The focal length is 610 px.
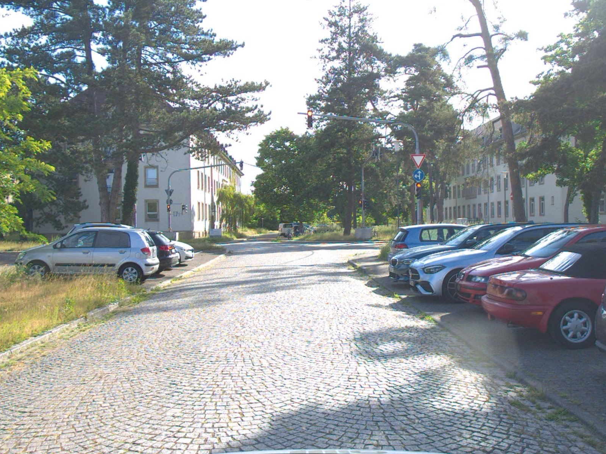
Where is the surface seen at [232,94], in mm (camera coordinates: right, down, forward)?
(-4419, -7940, 38496)

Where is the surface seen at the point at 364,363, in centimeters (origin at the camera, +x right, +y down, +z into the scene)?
(69, 147, 690)

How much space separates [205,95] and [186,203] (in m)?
28.1

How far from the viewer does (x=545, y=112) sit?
1773cm

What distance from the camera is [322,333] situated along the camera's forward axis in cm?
883

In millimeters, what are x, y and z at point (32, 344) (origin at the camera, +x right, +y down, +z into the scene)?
(-3752, 1562, 8513)

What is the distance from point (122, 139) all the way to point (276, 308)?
2417 centimetres

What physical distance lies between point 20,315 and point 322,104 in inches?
2113

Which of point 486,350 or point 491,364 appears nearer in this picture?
point 491,364

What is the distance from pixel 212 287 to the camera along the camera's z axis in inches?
619

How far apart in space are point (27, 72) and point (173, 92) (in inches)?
774

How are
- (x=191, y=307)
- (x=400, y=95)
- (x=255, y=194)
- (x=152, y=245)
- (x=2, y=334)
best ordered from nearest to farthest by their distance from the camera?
(x=2, y=334), (x=191, y=307), (x=152, y=245), (x=400, y=95), (x=255, y=194)

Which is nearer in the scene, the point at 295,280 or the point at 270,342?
the point at 270,342

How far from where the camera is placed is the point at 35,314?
34.4 ft

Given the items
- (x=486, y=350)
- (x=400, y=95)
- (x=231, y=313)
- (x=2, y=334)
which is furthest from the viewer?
(x=400, y=95)

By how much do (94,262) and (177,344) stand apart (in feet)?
30.7

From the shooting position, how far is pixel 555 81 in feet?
63.3

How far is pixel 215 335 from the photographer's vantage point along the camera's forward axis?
28.3 ft

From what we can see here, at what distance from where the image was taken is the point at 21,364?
7.49m

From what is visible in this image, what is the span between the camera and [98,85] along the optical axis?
32736 mm

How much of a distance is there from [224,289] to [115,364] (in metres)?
7.93

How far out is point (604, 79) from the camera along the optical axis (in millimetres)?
17900

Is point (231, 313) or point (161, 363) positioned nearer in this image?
point (161, 363)
